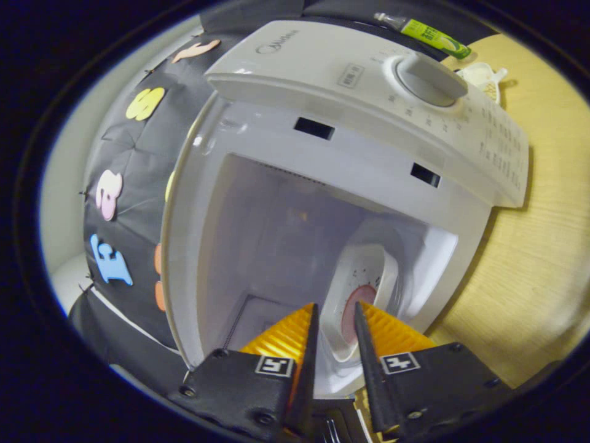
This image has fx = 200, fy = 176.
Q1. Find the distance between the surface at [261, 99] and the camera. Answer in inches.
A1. About 3.5 inches.

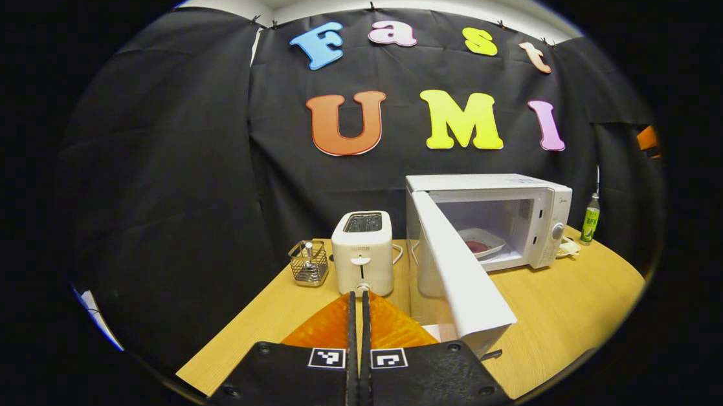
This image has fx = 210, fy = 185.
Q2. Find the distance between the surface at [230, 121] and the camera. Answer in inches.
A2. About 22.6 inches.

